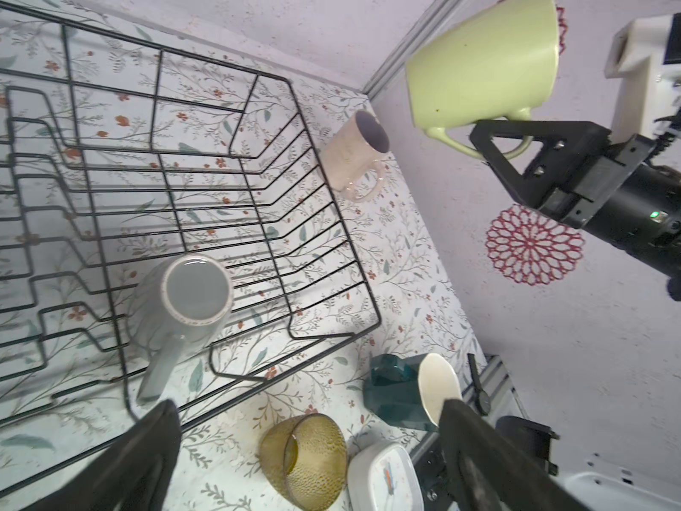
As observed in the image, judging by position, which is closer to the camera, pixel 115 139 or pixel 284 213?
pixel 115 139

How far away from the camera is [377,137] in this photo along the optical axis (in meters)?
0.52

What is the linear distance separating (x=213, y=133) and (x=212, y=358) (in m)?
0.30

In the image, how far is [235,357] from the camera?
32.4 cm

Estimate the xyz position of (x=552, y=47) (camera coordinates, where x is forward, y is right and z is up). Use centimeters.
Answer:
(21.9, 15.2, 14.1)

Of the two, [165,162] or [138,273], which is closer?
[138,273]

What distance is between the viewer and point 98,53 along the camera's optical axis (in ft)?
1.12

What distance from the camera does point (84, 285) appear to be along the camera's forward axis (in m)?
0.25

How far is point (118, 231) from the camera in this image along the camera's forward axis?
0.29 metres

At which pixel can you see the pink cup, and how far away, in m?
(350, 155), 0.483 m

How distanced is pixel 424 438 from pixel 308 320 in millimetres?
272

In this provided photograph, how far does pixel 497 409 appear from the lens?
647 mm

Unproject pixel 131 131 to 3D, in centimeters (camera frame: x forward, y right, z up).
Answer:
(33.3, -26.1, 14.5)

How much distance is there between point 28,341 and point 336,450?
11.56 inches

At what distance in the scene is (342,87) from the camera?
0.75 metres

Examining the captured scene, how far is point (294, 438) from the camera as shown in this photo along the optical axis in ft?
0.94

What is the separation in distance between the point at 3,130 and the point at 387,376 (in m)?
0.48

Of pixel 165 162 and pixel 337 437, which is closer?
pixel 337 437
